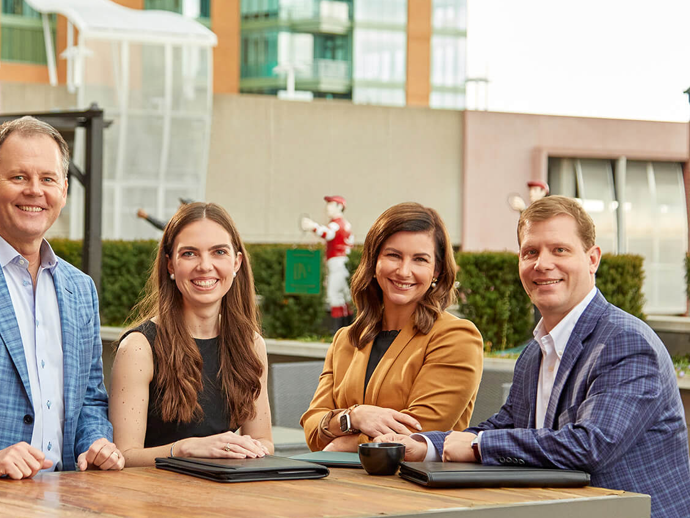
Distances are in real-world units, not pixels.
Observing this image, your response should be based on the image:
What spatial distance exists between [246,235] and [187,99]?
12.6ft

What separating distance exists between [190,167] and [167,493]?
26186 mm

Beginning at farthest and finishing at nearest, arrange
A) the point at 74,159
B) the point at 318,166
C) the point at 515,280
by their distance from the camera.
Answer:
1. the point at 318,166
2. the point at 74,159
3. the point at 515,280

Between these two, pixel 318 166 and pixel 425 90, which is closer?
pixel 318 166

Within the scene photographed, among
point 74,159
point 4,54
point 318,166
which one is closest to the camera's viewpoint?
point 74,159

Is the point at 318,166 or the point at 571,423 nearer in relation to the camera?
the point at 571,423

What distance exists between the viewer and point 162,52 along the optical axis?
1122 inches

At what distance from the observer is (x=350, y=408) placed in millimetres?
3972

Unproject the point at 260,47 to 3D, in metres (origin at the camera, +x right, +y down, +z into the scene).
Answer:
(-3.47, -8.69, 55.52)

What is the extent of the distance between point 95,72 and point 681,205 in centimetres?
1691

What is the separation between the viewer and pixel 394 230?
400 cm

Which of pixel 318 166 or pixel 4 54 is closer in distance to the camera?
pixel 318 166

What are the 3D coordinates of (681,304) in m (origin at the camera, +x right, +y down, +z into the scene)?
(8.45, 1.14, 34.49)

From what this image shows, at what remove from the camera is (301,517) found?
2684mm

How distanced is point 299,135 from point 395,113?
2.83 m

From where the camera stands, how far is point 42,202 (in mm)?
3340

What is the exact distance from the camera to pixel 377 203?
32.9 m

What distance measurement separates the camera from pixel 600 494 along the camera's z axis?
3.15 meters

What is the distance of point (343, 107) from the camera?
32.0 m

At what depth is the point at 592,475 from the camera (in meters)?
3.37

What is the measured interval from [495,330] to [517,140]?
23036 mm

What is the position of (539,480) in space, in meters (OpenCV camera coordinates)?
(0.46, 0.52, 3.20)

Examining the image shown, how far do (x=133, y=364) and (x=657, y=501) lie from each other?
4.70 feet
